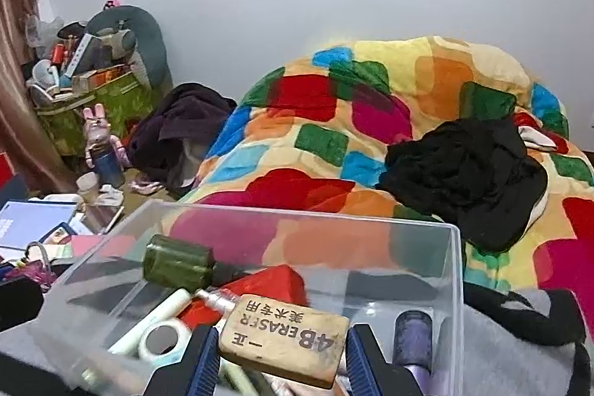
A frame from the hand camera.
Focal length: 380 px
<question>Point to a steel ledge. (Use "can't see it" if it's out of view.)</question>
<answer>can't see it</answer>
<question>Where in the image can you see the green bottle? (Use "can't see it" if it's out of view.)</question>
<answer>(177, 262)</answer>
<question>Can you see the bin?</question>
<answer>yes</answer>
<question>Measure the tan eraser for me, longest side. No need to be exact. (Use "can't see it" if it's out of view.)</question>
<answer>39 mm</answer>
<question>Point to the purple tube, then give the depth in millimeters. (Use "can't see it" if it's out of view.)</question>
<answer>(412, 332), 223 mm</answer>
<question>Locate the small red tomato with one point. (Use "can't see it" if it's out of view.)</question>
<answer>can't see it</answer>
